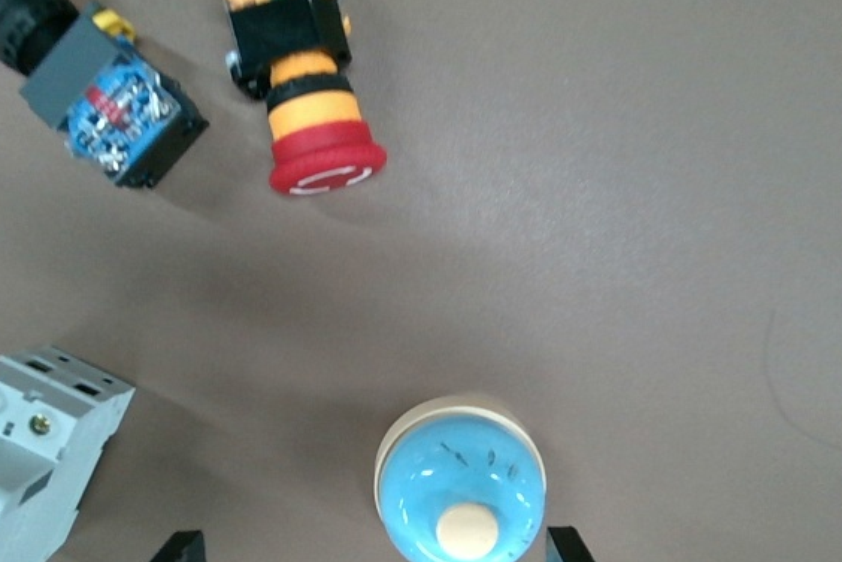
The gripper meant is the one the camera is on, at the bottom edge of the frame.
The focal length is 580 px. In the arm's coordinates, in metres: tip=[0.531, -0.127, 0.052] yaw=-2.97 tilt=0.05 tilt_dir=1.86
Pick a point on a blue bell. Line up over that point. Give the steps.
Blue bell: pixel (462, 488)
Spot straight below the gripper: (380, 486)
Error right in the image ≈ 0.027 m
Error up in the image ≈ 0.003 m
Image right, in the arm's axes = (cos(yaw), sin(yaw)) = (cos(-2.97), sin(-2.97)) = (-0.985, -0.171)
Image up, in the arm's axes = (-sin(yaw), cos(yaw)) = (0.171, -0.985)
Move = error right * image right + error up * image up = 0.027 * (-0.985, -0.171) + 0.003 * (0.171, -0.985) = (-0.026, -0.008) m
Target = tip + move = (0.531, -0.127) + (-0.026, -0.008) = (0.505, -0.135) m
Distance to move = sqrt((-0.026)^2 + (-0.008)^2) = 0.027 m
Already lined up (within 0.02 m)? 0.027 >= 0.02, so no
